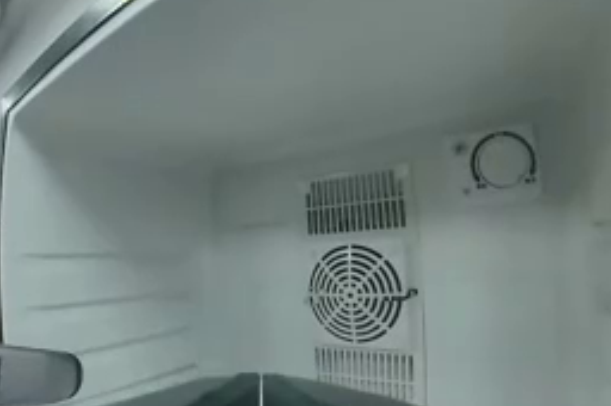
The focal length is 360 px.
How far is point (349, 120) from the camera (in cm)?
26.4
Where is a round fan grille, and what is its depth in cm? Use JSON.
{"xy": [359, 292], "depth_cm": 27.7}
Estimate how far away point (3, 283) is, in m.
0.224
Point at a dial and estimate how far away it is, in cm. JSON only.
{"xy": [500, 161], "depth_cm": 23.0}
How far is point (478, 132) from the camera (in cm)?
23.9
